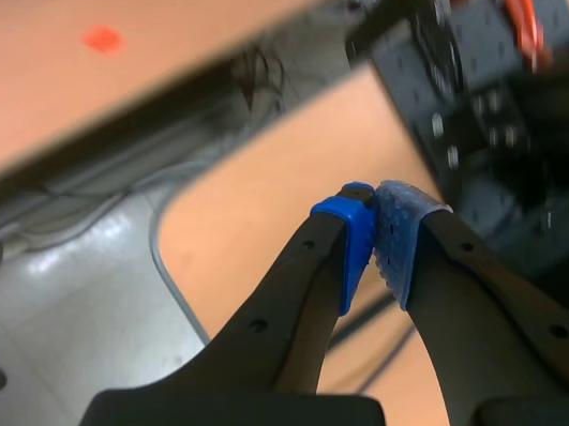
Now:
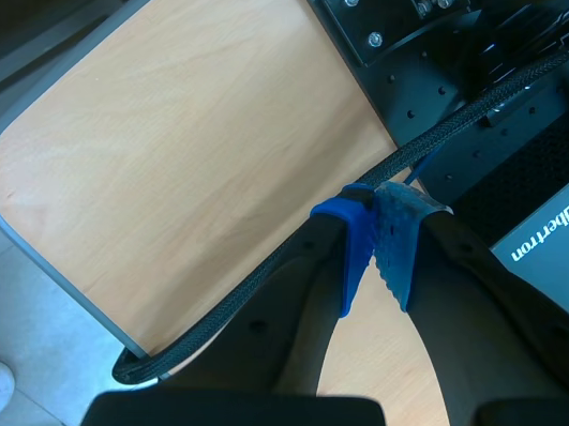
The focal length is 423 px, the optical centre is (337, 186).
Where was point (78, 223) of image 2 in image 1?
[211, 269]
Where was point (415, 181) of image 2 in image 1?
hidden
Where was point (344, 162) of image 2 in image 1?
hidden
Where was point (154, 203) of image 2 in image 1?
[268, 262]
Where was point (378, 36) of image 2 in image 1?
[455, 154]
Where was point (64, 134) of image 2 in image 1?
[216, 202]
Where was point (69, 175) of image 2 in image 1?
[212, 232]
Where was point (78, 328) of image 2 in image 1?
[131, 368]
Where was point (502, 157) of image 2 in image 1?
[551, 260]
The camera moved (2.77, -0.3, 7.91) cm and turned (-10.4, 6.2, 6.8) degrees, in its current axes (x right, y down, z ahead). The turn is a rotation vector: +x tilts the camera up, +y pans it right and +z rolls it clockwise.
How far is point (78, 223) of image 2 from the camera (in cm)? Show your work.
Same point in image 1: (211, 269)
Lens distortion: small
With the camera's turn undone = (211, 269) rotated by (10.4, -6.2, -6.8) degrees = (169, 210)
Parallax in x = 169 − 78 = 91 px
Pixels from centre = 169 − 337 = -168 px
Depth = (focal length × move right − pixels from centre × move ahead) ÷ parallax = (423 × 2.77 − (-168) × 7.91) ÷ 91 = (1171.71 − (-1328.88)) ÷ 91 = 2500.59 ÷ 91 = 27.5 cm
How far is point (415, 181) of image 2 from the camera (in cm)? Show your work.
Same point in image 1: hidden, so can't triangulate
Depth by eye ≈ 32.7 cm
